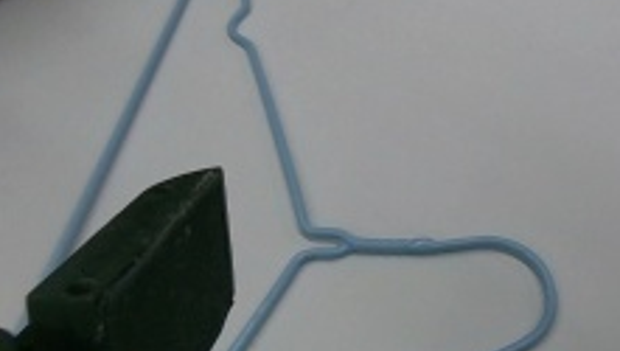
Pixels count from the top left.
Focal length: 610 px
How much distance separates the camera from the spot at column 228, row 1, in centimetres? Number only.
36.5
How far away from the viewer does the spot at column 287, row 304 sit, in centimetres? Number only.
23.6
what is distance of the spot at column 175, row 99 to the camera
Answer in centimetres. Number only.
31.8
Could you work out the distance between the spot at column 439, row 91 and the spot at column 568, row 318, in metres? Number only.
0.129
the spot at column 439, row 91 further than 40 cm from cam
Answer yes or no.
no
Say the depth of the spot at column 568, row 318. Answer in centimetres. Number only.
21.1
